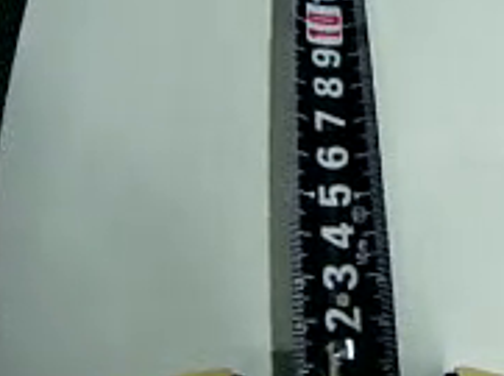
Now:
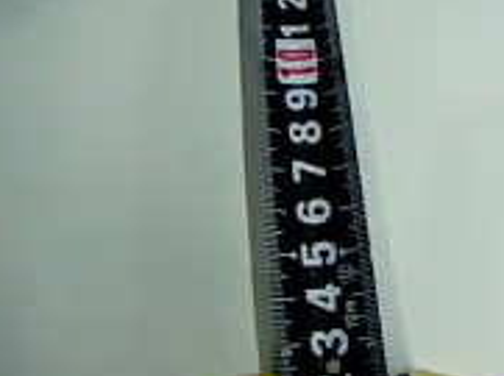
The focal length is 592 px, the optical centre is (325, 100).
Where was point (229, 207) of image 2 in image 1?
[264, 31]
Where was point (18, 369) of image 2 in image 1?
[59, 164]
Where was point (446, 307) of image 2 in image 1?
[445, 117]
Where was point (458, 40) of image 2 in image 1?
out of view
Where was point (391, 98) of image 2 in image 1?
out of view
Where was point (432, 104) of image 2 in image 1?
out of view
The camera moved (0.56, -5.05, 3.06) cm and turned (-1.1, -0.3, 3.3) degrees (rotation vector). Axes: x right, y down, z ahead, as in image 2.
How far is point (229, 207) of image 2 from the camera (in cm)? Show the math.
Match in image 1: (264, 31)
Lens distortion: small
With the camera's turn undone = (264, 31) rotated by (1.1, 0.3, -3.3) degrees = (263, 23)
Shift in y = 23 - 207 = -184 px
Pixels from centre = 23 - 100 = -77 px
Depth = (focal length * move down - pixels from centre * move ahead) / shift = (592 * (-5.05) - (-77) * 3.06) / (-184) = (-2989.6 - (-235.62)) / (-184) = -2753.98 / (-184) = 15.0 cm
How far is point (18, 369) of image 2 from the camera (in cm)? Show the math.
Match in image 1: (59, 164)
Lens distortion: too large to triangulate
Estimated depth: about 12.8 cm
